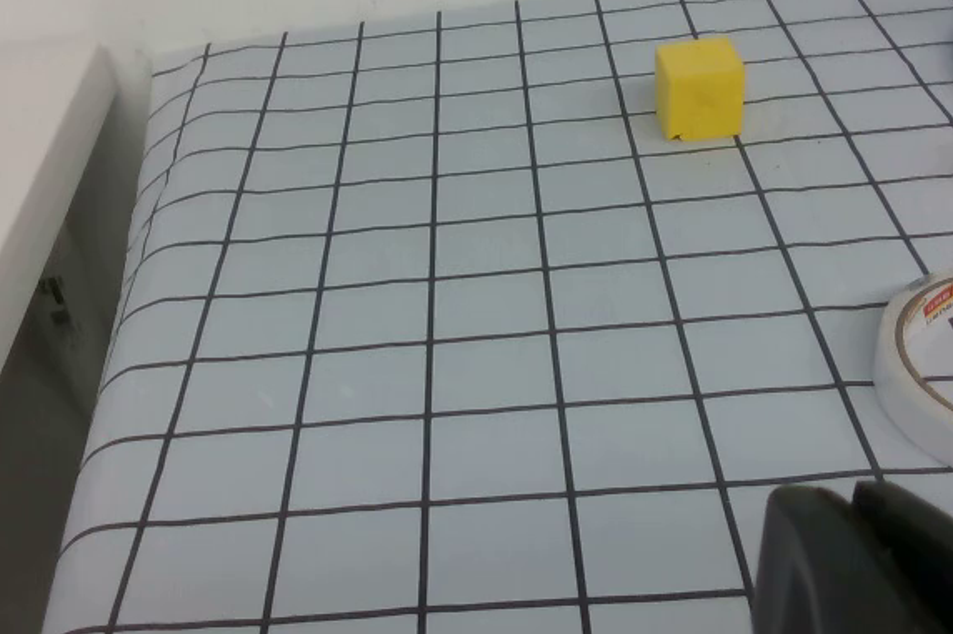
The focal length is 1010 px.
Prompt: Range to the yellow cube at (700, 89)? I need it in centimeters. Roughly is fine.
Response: About 47 cm

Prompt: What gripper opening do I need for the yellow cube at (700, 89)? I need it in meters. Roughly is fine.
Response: About 0.04 m

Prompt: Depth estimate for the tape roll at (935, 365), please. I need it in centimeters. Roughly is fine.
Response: About 35 cm

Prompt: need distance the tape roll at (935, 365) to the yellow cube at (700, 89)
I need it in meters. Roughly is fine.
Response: About 0.18 m

